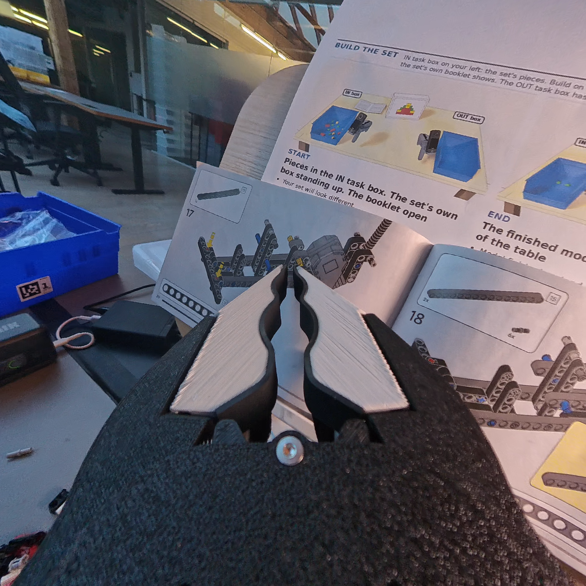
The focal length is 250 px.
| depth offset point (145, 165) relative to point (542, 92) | 151.0 inches |
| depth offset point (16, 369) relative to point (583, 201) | 6.1 inches |
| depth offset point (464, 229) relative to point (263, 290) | 1.3 inches |
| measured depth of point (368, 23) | 6.5 inches |
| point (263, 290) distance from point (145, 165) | 196.1 inches |
